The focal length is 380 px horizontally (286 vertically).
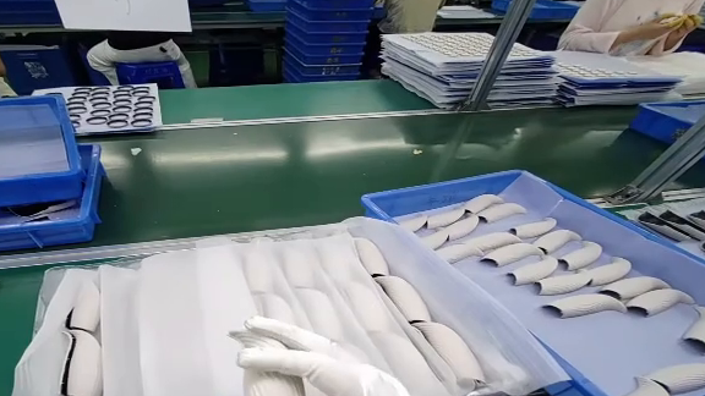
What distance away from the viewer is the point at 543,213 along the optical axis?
2.638 feet

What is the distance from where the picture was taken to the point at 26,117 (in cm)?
78.6

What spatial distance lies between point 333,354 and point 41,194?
66.1 centimetres

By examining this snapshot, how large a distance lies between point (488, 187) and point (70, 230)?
0.79 meters

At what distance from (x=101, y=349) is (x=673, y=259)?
32.83 inches

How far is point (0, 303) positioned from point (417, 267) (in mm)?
591

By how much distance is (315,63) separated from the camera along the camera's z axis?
259.6 cm

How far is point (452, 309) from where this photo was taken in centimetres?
45.4

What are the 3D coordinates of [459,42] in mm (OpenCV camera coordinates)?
(324, -637, 1579)

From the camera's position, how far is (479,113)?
142.6 cm

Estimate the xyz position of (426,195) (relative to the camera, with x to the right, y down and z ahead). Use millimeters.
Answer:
(137, 4, 812)

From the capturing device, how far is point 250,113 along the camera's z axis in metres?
2.19

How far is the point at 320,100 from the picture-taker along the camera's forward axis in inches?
71.50

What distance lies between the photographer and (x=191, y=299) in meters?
0.41

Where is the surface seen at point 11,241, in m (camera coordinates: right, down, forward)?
(-0.548, 0.082, 0.533)

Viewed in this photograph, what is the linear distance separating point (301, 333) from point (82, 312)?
336 mm

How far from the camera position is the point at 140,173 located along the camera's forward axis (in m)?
3.14

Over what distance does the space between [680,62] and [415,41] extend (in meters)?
1.03
